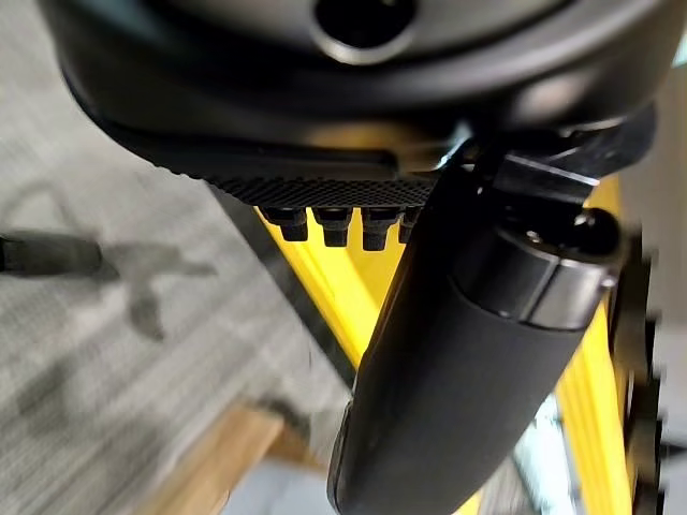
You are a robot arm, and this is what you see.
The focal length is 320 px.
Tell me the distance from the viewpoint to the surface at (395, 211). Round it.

Roughly 13cm

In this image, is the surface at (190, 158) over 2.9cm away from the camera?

Yes

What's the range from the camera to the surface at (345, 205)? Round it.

Roughly 9cm

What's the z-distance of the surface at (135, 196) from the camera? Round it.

Roughly 59cm

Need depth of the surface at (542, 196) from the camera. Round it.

Roughly 6cm

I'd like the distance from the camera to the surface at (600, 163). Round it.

Roughly 5cm

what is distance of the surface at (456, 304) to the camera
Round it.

Roughly 6cm

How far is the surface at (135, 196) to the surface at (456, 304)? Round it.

Roughly 69cm

